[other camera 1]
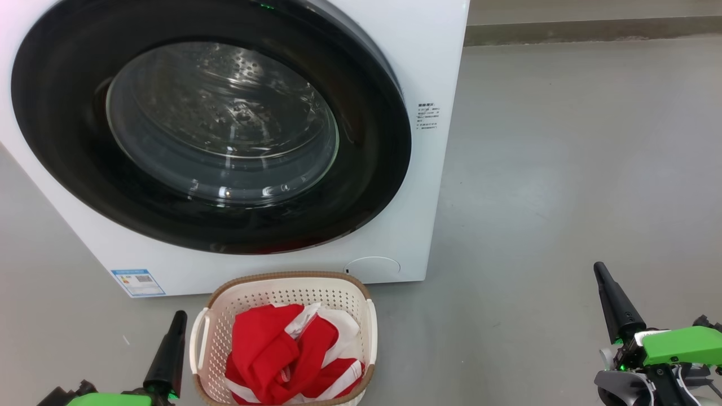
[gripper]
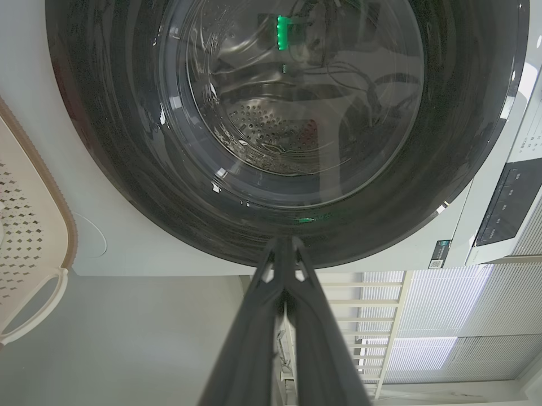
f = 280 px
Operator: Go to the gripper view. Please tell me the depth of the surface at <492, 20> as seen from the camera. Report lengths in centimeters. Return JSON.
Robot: {"value_cm": 23.8}
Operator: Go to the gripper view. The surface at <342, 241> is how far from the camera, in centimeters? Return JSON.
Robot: {"value_cm": 40.6}
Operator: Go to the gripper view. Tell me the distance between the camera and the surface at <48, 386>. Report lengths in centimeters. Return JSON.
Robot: {"value_cm": 52.3}
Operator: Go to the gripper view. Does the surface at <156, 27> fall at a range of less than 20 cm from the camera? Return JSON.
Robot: {"value": false}
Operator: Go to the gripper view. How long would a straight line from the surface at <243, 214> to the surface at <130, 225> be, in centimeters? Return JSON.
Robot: {"value_cm": 18.6}
